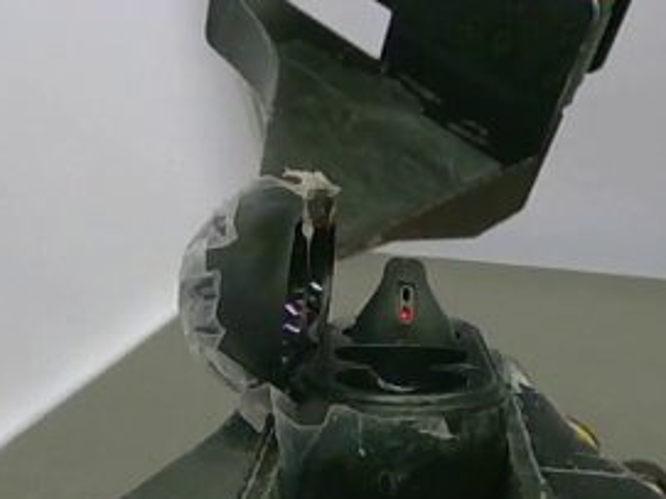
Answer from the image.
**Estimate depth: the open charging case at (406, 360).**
About 0.12 m.

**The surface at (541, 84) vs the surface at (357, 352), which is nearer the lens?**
The surface at (357, 352).

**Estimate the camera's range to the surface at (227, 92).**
About 1.01 m.

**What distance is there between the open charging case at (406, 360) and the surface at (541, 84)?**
About 0.11 m.

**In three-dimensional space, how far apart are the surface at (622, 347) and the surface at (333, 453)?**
About 0.67 m.

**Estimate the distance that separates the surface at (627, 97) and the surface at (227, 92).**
About 0.42 m.

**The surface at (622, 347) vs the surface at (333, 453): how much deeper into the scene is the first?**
About 0.62 m.

